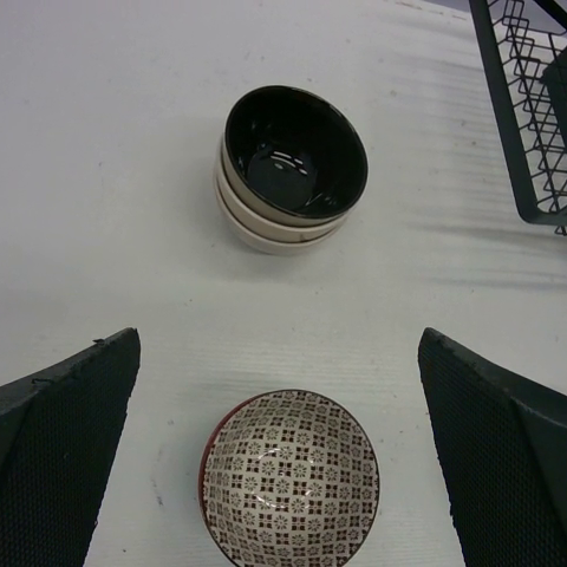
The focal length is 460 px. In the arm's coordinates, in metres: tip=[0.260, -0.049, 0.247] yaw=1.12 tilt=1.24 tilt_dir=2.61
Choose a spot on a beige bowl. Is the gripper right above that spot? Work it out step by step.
Beige bowl: pixel (264, 245)
Going straight down, the gripper lands at: (224, 420)
Gap right in the picture ≈ 0.024 m
Gap up in the picture ≈ 0.137 m
Picture right, in the arm's axes = (cos(yaw), sin(yaw)) = (cos(1.12), sin(1.12)) = (0.436, 0.900)
Picture up, in the arm's axes = (-sin(yaw), cos(yaw)) = (-0.900, 0.436)
Move = gap right · picture right + gap up · picture up = 0.024 · (0.436, 0.900) + 0.137 · (-0.900, 0.436) = (-0.113, 0.081) m
New position = tip + move = (0.260, -0.049) + (-0.113, 0.081) = (0.147, 0.032) m
Length of the move = √((-0.113)² + 0.081²) = 0.139 m
Lined up (within 0.02 m)? 0.139 ≥ 0.02, so no
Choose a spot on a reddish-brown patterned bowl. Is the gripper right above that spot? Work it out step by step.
Reddish-brown patterned bowl: pixel (287, 469)
Going straight down, the gripper lands at: (224, 420)
Gap right in the picture ≈ 0.052 m
Gap up in the picture ≈ -0.029 m
Picture right, in the arm's axes = (cos(yaw), sin(yaw)) = (cos(1.12), sin(1.12)) = (0.436, 0.900)
Picture up, in the arm's axes = (-sin(yaw), cos(yaw)) = (-0.900, 0.436)
Move = gap right · picture right + gap up · picture up = 0.052 · (0.436, 0.900) + (-0.029) · (-0.900, 0.436) = (0.049, 0.034) m
New position = tip + move = (0.260, -0.049) + (0.049, 0.034) = (0.309, -0.015) m
Length of the move = √(0.049² + 0.034²) = 0.060 m
Lined up (within 0.02 m)? 0.060 ≥ 0.02, so no
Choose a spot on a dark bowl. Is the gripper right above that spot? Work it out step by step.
Dark bowl: pixel (295, 154)
Going straight down, the gripper lands at: (224, 420)
Gap right in the picture ≈ 0.046 m
Gap up in the picture ≈ 0.215 m
Picture right, in the arm's axes = (cos(yaw), sin(yaw)) = (cos(1.12), sin(1.12)) = (0.436, 0.900)
Picture up, in the arm's axes = (-sin(yaw), cos(yaw)) = (-0.900, 0.436)
Move = gap right · picture right + gap up · picture up = 0.046 · (0.436, 0.900) + 0.215 · (-0.900, 0.436) = (-0.173, 0.135) m
New position = tip + move = (0.260, -0.049) + (-0.173, 0.135) = (0.087, 0.086) m
Length of the move = √((-0.173)² + 0.135²) = 0.219 m
Lined up (within 0.02 m)? 0.219 ≥ 0.02, so no
